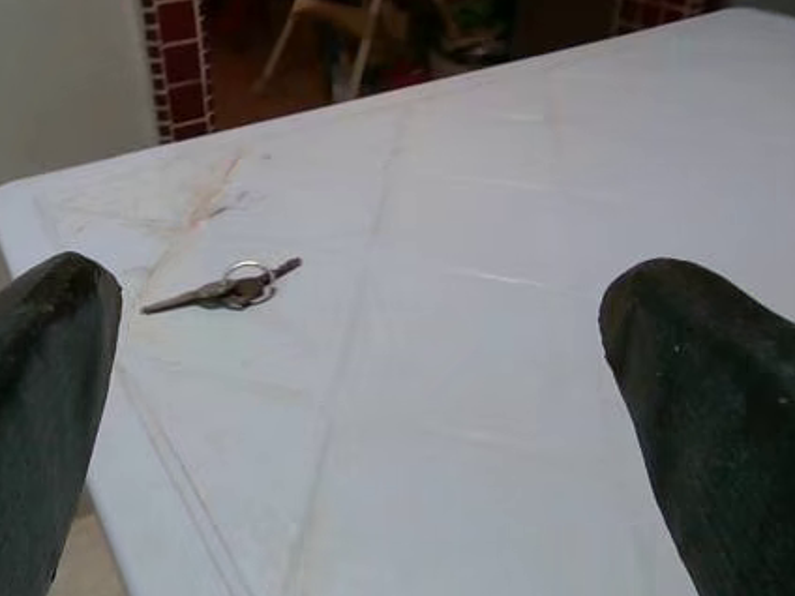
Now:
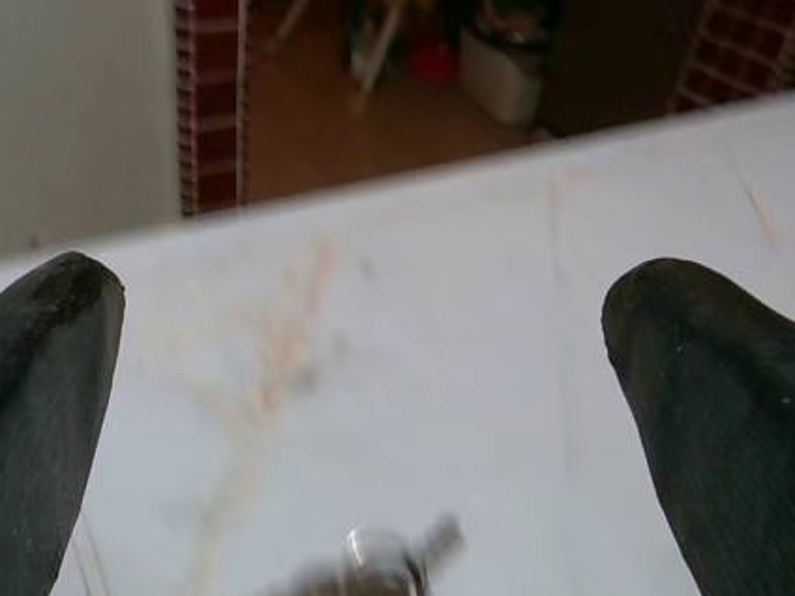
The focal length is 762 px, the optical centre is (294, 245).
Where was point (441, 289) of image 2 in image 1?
[316, 164]
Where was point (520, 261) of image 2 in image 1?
[375, 146]
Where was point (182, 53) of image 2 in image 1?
[155, 66]
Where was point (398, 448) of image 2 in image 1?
[271, 236]
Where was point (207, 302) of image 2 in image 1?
[157, 183]
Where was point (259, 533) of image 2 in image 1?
[180, 275]
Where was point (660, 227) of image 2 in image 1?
[484, 121]
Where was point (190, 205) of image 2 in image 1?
hidden
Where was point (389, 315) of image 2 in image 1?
[277, 179]
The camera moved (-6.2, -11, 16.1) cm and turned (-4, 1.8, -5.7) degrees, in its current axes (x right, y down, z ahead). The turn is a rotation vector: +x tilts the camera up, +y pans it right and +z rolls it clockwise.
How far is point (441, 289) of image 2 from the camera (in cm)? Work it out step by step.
In image 1: (316, 164)
Lens distortion: small
Without the rotation = (316, 164) rotated by (4, -1.8, 5.7) degrees = (303, 111)
Shift in y = 111 - 289 = -178 px
Pixels from centre = 111 - 245 = -134 px
Depth = (focal length * move down - pixels from centre * move ahead) / shift = (762 * (-11) - (-134) * 16.1) / (-178) = (-8382 - (-2157.4)) / (-178) = -6224.6 / (-178) = 35.0 cm
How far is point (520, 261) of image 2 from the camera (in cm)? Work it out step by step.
In image 1: (375, 146)
Lens distortion: small
Without the rotation = (375, 146) rotated by (4, -1.8, 5.7) degrees = (364, 99)
Shift in y = 99 - 261 = -162 px
Pixels from centre = 99 - 245 = -146 px
Depth = (focal length * move down - pixels from centre * move ahead) / shift = (762 * (-11) - (-146) * 16.1) / (-162) = (-8382 - (-2350.6)) / (-162) = -6031.4 / (-162) = 37.2 cm
